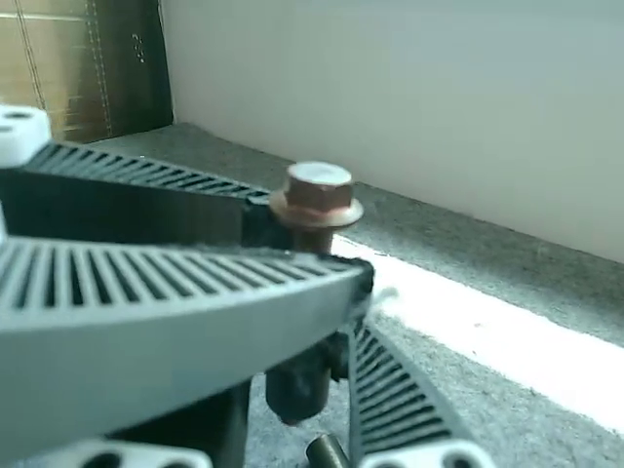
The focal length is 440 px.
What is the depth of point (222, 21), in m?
0.616
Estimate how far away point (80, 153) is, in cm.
11.2
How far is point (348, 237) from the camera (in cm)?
44.0
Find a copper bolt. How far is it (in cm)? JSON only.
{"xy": [315, 204], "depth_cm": 9.6}
